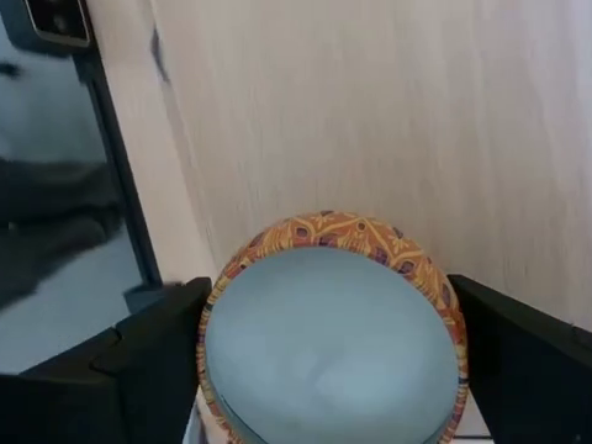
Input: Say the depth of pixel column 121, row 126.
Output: The depth is 31 centimetres.
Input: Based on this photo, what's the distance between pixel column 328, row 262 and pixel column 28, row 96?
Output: The distance is about 156 centimetres.
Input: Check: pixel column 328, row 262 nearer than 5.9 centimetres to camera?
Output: No
